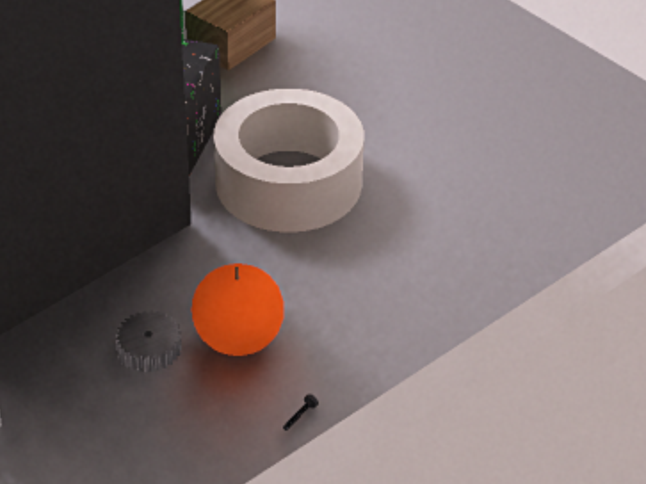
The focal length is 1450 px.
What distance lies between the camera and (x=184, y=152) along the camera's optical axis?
1030 mm

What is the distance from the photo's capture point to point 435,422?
647 millimetres

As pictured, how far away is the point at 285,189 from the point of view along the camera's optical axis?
1.048 meters

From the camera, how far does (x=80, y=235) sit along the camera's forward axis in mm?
999

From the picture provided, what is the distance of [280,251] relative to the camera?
1062 millimetres

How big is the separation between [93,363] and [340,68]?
37.9cm

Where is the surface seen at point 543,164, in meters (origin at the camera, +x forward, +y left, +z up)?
(1.139, -0.172, 0.061)

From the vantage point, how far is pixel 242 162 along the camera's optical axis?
1060mm

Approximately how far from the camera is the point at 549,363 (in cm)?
69.3

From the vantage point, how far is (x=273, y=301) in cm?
96.0

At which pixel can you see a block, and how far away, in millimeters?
[232, 22], 1203 millimeters

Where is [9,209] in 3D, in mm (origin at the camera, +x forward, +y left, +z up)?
(935, 204, 21)
